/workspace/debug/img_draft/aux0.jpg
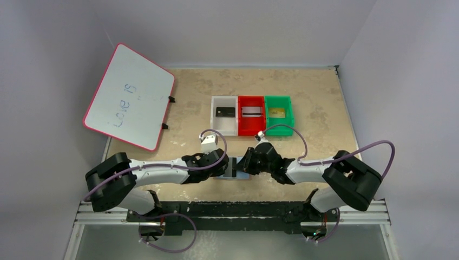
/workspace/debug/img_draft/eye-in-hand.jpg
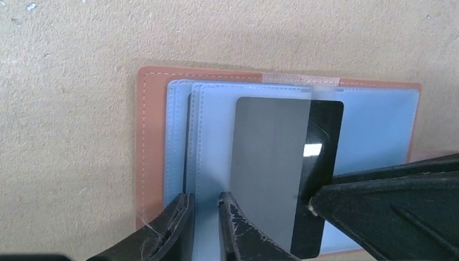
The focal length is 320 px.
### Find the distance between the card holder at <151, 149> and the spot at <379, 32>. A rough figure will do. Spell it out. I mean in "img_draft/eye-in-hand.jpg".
fourteen centimetres

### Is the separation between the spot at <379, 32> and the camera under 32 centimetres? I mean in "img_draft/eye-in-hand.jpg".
yes

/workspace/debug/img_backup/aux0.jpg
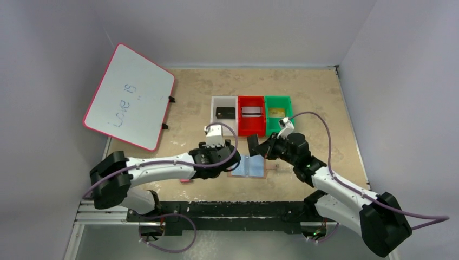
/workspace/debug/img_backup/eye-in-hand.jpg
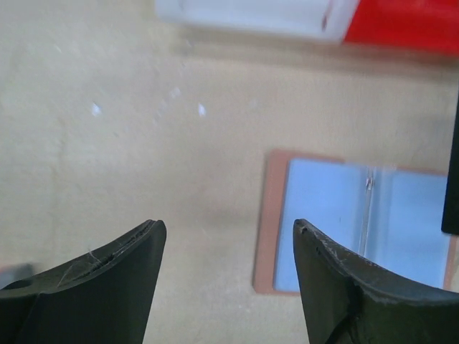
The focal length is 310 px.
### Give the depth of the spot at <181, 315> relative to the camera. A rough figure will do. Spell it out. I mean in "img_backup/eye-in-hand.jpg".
twenty-two centimetres

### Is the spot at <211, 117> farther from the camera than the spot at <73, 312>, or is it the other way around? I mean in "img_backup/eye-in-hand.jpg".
the spot at <211, 117>

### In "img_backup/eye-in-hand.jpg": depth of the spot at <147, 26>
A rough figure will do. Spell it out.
twenty-two centimetres

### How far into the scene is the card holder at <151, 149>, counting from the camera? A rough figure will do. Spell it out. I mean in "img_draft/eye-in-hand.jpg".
fifteen centimetres

